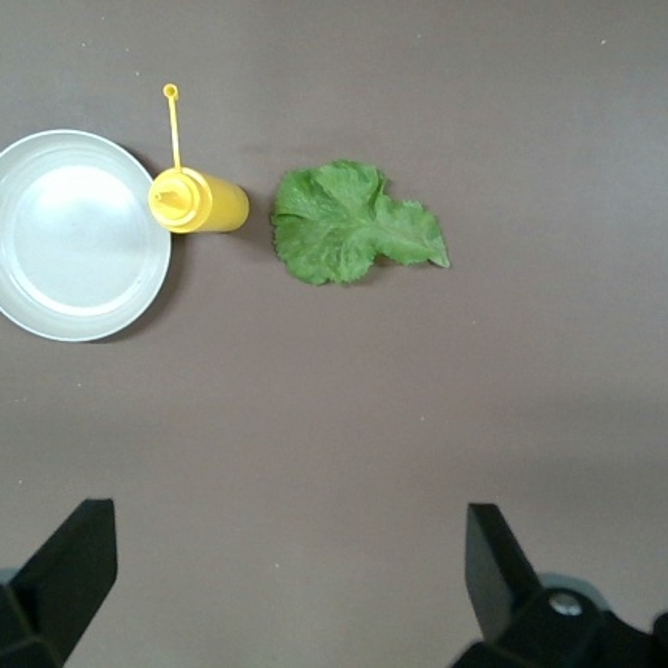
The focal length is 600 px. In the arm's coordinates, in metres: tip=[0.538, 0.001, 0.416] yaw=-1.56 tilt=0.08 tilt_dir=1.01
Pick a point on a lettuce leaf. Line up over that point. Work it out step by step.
Lettuce leaf: at (337, 219)
Where the gripper would land: (348, 328)
Gap right in the image ≈ -0.010 m
Gap up in the image ≈ 0.104 m
Image right, in the arm's axes = (cos(yaw), sin(yaw)) = (cos(-1.56), sin(-1.56)) = (0.011, -1.000)
Image up, in the arm's axes = (-sin(yaw), cos(yaw)) = (1.000, 0.011)
Move = gap right * image right + gap up * image up = -0.010 * (0.011, -1.000) + 0.104 * (1.000, 0.011) = (0.104, 0.011) m
New position = tip + move = (0.538, 0.001) + (0.104, 0.011) = (0.642, 0.012) m
Length of the move = sqrt(0.104^2 + 0.011^2) = 0.105 m
Lined up before moving (within 0.02 m)? 0.105 >= 0.02, so no
